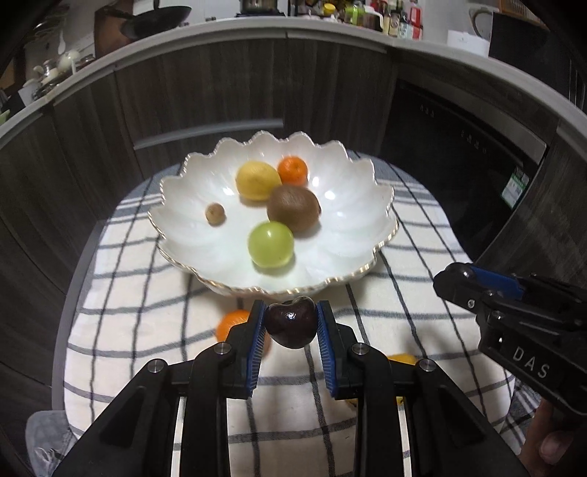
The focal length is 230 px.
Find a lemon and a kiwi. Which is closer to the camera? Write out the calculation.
Lemon: pixel (257, 178), depth ~ 28.0 cm
Kiwi: pixel (292, 206), depth ~ 24.9 cm
Depths: 24.9 < 28.0
Answer: kiwi
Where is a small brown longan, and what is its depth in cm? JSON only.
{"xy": [215, 211], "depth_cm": 27.4}
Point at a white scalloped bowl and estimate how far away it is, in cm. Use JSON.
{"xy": [357, 221], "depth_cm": 28.3}
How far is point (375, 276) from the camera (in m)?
0.255
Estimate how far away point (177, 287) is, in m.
0.233
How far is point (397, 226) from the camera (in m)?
0.209
